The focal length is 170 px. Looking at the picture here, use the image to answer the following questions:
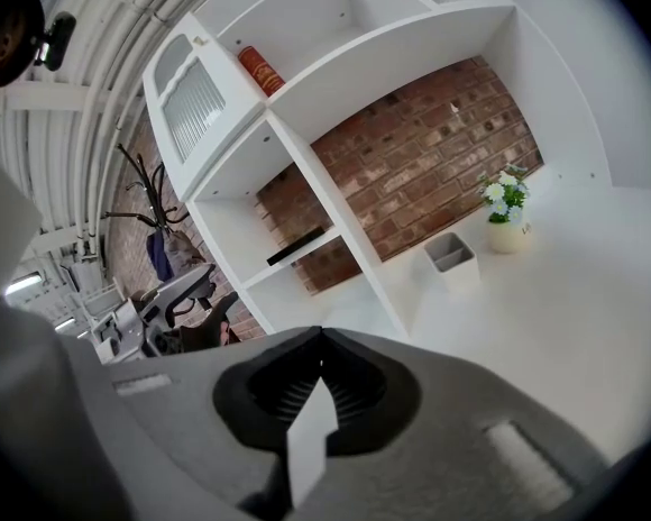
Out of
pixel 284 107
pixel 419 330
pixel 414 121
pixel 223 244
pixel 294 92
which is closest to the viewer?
pixel 294 92

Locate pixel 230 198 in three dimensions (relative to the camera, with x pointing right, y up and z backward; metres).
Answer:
(-0.288, 0.186, -0.451)

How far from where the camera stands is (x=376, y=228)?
22.59 inches

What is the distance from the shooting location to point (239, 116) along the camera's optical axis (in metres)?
0.228

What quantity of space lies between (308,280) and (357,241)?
1.480ft

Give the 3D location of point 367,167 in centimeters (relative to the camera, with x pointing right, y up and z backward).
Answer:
(14.3, 30.6, -50.9)

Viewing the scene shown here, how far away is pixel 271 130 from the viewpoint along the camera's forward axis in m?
0.279

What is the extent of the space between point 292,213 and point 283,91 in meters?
0.432

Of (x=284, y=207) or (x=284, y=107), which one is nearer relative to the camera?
(x=284, y=107)

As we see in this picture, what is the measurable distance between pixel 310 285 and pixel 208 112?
664 mm

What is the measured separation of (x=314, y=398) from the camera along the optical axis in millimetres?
305

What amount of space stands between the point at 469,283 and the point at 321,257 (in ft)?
1.595

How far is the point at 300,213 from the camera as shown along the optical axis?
618 millimetres

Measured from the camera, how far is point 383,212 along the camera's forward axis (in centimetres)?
55.1

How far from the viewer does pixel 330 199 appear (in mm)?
277

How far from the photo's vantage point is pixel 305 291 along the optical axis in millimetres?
615

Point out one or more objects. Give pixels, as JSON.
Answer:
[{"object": "red book", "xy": [259, 70]}]

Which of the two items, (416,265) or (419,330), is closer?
(419,330)
